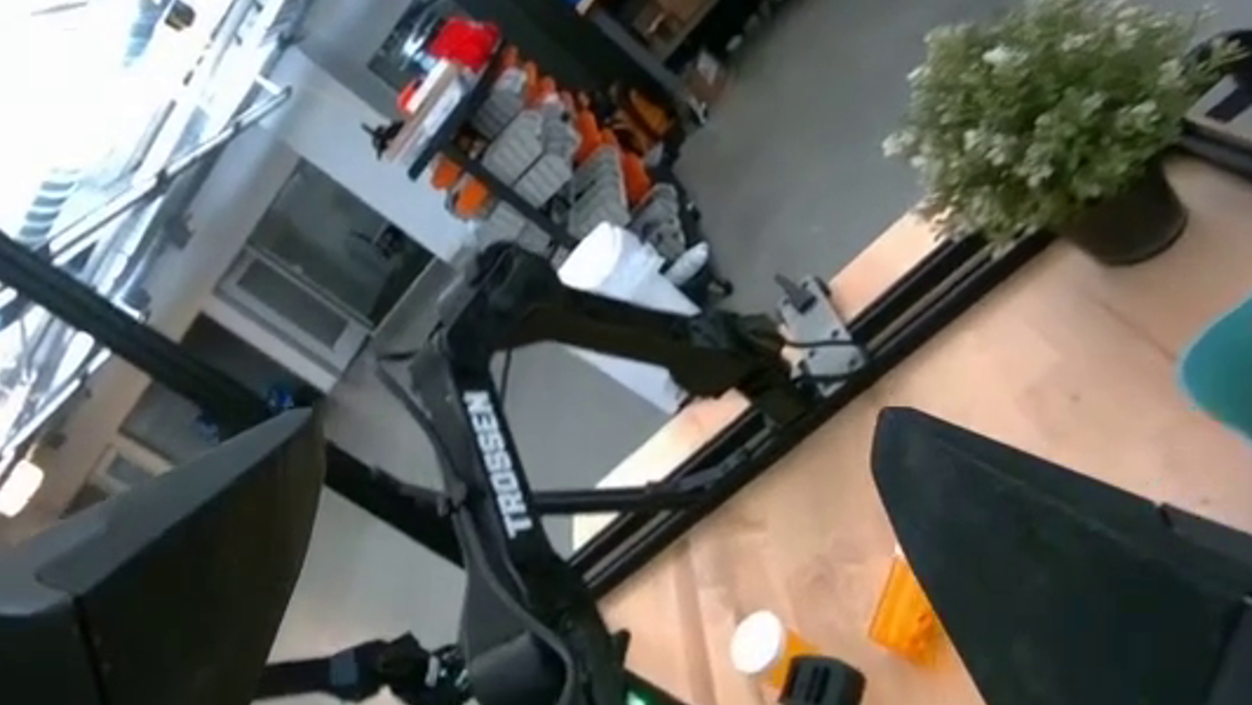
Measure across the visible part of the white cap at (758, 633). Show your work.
Physical size: about 4.2 cm
Opposite edges: (758, 612), (758, 673)
Size in pixels = 673 - 612 = 61 px
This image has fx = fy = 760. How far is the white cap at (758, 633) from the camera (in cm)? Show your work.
Depth = focal length * physical size / size in pixels = 760 * 4.2 / 61 = 52.3 cm
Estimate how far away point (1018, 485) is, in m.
0.079
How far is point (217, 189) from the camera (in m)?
5.119
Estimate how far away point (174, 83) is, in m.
4.521
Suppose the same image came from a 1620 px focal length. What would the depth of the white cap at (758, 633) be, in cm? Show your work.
Depth = focal length * physical size / size in pixels = 1620 * 4.2 / 61 = 111.5 cm
